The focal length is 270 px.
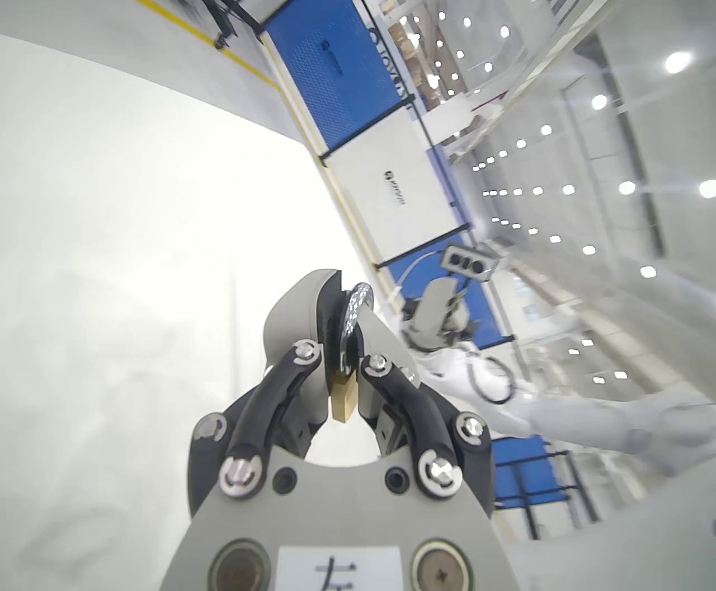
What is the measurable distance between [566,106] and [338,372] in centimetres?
523.0

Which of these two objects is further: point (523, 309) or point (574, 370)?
point (523, 309)

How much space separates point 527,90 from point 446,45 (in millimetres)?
2119

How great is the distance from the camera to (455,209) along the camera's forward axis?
8.941 feet

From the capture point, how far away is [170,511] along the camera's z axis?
0.168 meters

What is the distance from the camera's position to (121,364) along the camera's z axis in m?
0.174

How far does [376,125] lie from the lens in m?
2.670

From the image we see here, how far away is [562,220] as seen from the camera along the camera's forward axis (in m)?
4.700

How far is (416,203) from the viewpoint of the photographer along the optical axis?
2.807 m

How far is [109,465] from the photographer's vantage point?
0.149 metres

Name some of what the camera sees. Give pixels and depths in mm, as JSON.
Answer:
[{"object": "silver shackle", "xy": [356, 305], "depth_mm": 121}]

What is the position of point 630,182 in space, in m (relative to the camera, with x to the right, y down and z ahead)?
(3.544, -1.423, 3.073)

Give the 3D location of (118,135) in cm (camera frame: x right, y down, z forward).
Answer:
(-20.8, -14.6, 22.6)

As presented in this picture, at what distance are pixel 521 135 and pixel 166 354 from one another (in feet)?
20.555

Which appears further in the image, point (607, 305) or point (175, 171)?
point (607, 305)

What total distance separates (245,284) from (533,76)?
16.206 feet

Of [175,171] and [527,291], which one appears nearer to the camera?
[175,171]

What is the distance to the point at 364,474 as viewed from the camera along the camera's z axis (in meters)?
0.061
